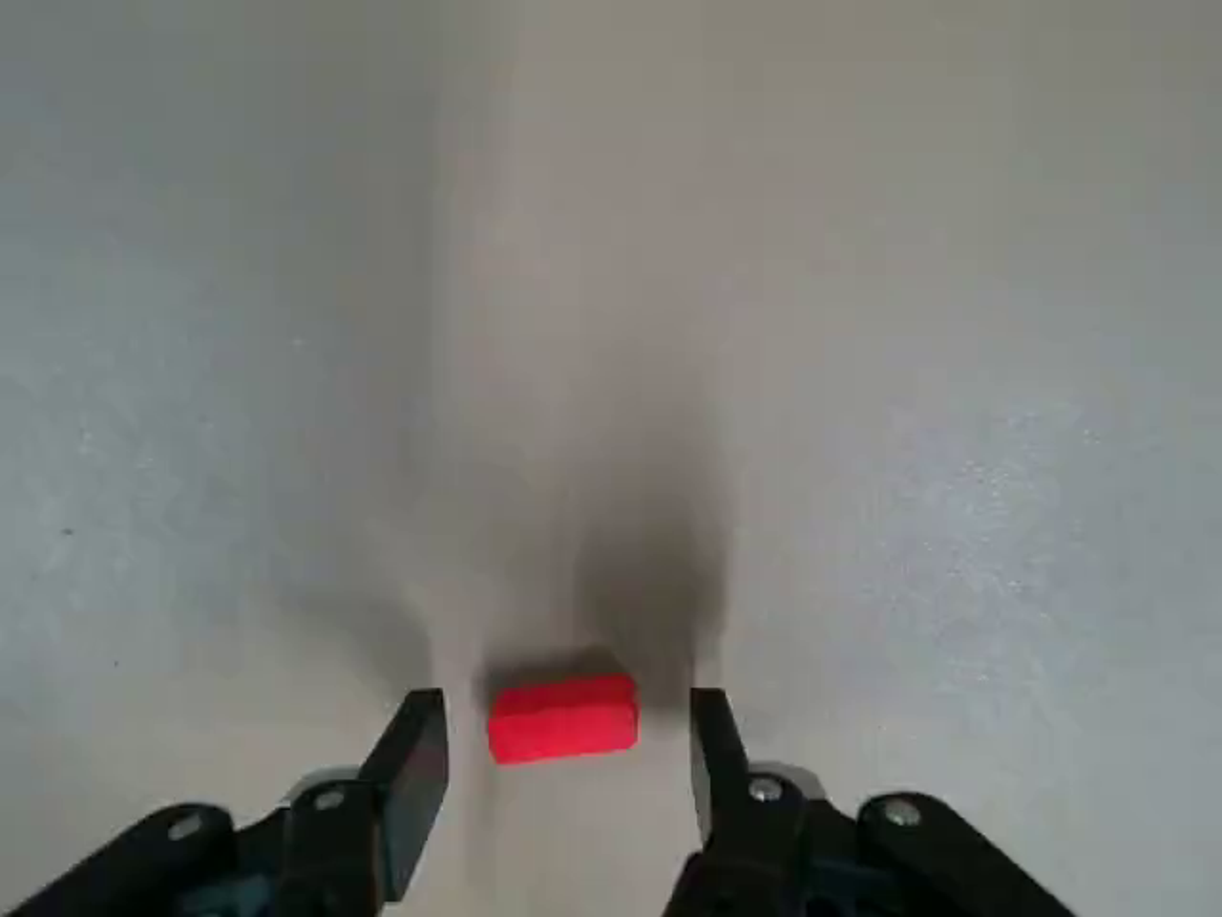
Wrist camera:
the red block near (569, 717) size along longest axis: 3 cm
the red block near (569, 717) depth estimate: 16 cm
